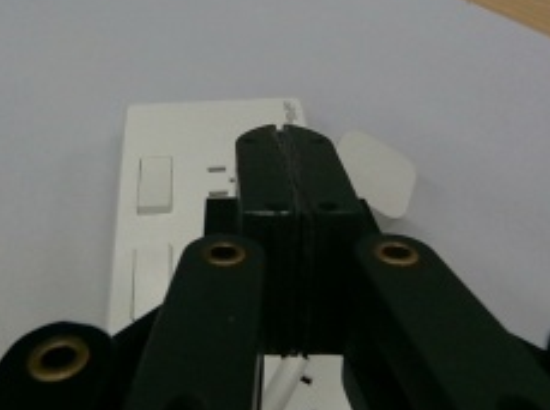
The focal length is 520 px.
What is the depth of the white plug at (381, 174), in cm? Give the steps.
Real span: about 3.7 cm
Endpoints: (343, 136), (409, 202)
Apparent span = sqrt((409 - 343)^2 + (202 - 136)^2) = 93 px
Depth = focal length * real span / apparent span = 520 * 3.7 / 93 = 20.7 cm
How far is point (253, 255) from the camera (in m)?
0.070
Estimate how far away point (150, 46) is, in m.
0.317
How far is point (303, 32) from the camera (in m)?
0.328
